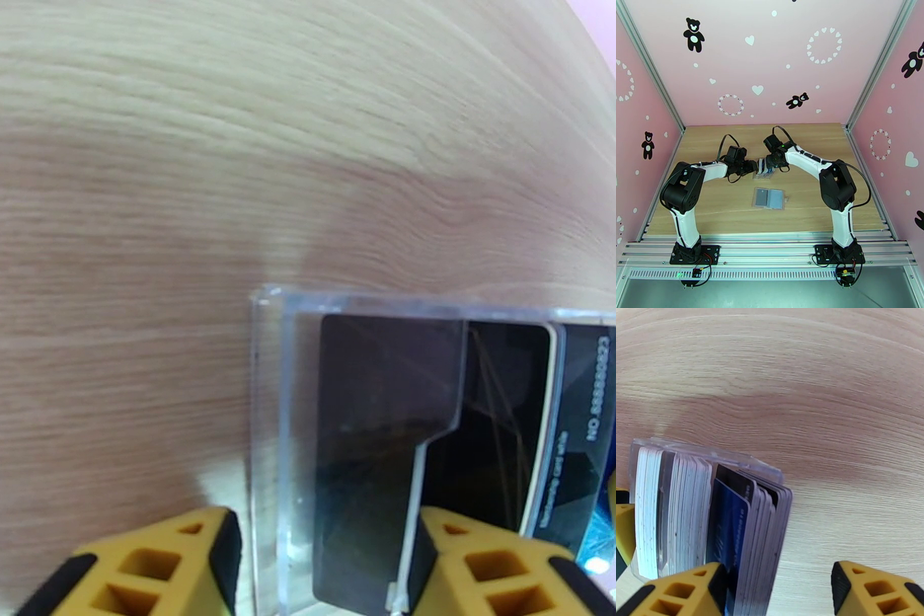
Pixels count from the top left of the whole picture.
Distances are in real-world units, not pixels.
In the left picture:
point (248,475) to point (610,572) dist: 33.1 in
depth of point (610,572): 19.9 in
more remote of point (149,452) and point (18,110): point (149,452)
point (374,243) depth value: 4.8 in
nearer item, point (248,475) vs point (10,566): point (10,566)
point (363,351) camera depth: 3.5 in
